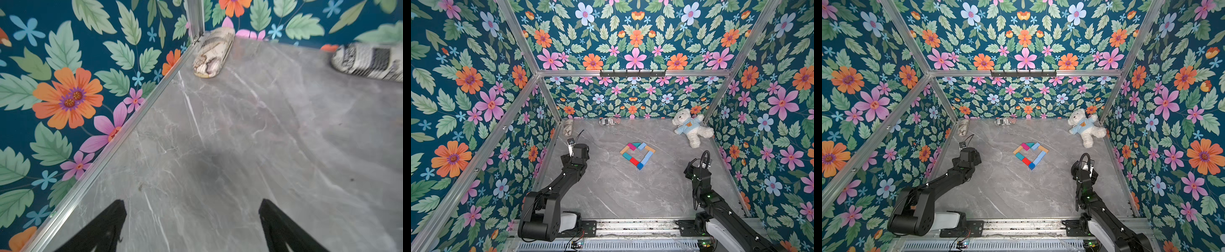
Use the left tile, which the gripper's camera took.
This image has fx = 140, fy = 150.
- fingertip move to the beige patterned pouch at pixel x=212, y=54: 1 inch to the right / 3 inches up / 12 inches forward
